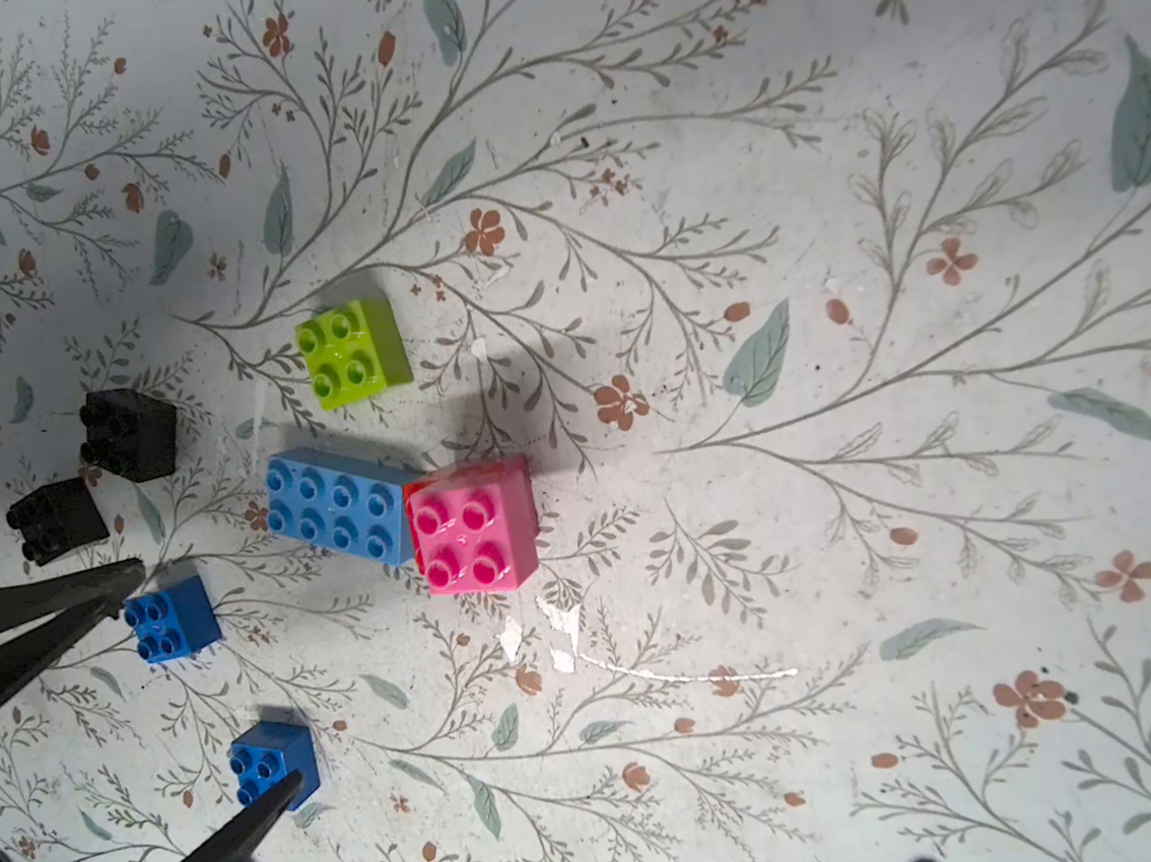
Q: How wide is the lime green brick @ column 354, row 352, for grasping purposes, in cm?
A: 3.7 cm
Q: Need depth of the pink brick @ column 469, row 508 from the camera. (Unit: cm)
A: 20.7 cm
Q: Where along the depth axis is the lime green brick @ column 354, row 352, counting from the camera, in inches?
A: 10.0 in
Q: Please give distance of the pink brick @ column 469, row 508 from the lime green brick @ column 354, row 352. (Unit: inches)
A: 3.5 in
